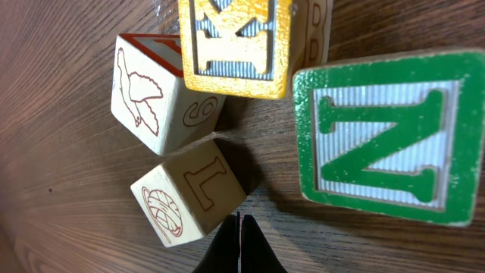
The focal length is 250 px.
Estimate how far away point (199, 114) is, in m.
0.088
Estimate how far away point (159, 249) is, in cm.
16.9
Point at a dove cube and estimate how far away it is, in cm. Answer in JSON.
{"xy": [169, 114], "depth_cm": 7.5}
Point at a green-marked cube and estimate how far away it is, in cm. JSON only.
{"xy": [389, 108], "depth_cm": 4.2}
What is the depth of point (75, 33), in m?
0.145
